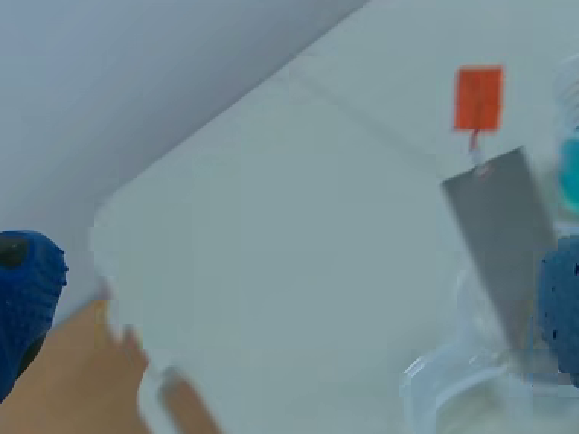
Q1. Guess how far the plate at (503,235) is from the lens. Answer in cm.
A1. 32.8 centimeters

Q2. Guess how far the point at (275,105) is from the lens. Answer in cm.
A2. 61.6 centimeters

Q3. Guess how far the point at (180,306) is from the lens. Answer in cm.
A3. 49.0 centimeters

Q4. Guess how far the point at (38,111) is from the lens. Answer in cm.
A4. 65.4 centimeters

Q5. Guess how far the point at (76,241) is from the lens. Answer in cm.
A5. 76.7 centimeters

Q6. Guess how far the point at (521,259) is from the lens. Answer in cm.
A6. 33.1 centimeters

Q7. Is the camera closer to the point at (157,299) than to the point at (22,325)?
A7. No

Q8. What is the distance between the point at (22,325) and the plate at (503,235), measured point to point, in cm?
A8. 27.8 centimeters

